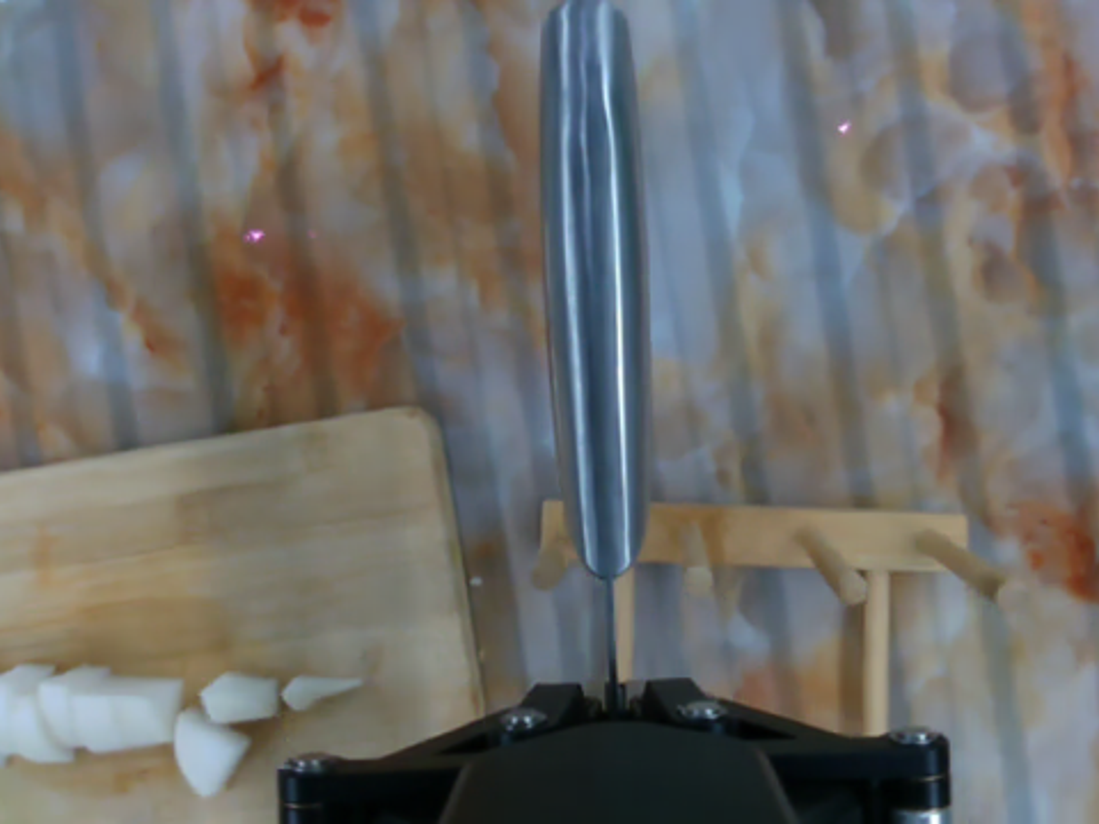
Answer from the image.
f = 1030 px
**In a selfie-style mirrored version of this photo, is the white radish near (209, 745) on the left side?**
No.

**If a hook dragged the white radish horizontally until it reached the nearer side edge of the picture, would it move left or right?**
Left.

